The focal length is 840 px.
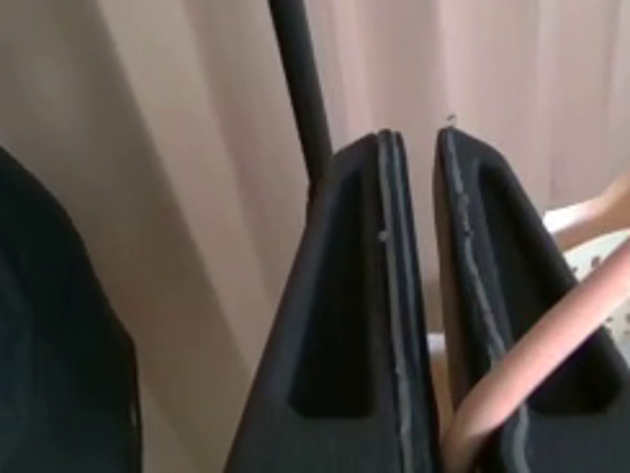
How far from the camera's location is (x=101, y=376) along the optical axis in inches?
24.66

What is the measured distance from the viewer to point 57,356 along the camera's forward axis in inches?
22.99

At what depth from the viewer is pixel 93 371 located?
0.62 meters

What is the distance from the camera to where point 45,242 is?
581mm

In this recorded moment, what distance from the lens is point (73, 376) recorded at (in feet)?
1.95
